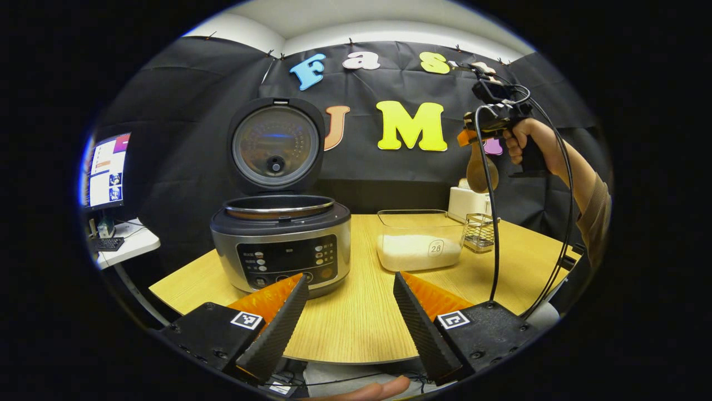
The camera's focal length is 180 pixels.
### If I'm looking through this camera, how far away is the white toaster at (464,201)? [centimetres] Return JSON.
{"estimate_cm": 57.9}

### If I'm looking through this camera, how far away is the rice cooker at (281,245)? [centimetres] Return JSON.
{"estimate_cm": 16.8}

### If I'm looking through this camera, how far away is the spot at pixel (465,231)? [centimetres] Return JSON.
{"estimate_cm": 28.7}

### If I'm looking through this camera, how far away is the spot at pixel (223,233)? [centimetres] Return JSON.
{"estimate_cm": 14.8}

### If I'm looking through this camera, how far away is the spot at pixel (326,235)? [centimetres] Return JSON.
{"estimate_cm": 19.6}

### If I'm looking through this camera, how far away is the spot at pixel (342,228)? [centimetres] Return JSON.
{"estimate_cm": 21.6}

